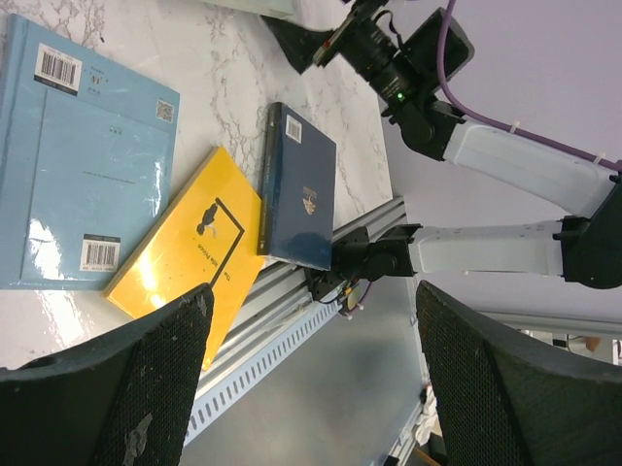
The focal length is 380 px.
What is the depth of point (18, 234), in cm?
29.5
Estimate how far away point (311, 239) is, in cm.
56.6
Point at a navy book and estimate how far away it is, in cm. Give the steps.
Location: (301, 154)
Edges: (294, 262), (303, 118)
Apparent size = sqrt((303 - 294)^2 + (262 - 118)^2) = 144 px
Physical size: about 21.8 cm
Distance from the camera = focal length * physical size / apparent size = 380 * 21.8 / 144 = 57.5 cm
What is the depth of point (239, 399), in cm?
48.5
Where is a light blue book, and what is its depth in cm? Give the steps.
Location: (89, 125)
Edges: (89, 50), (89, 288)
Apparent size = 288 - 50 = 238 px
Physical size: about 21.4 cm
Distance from the camera = focal length * physical size / apparent size = 380 * 21.4 / 238 = 34.2 cm
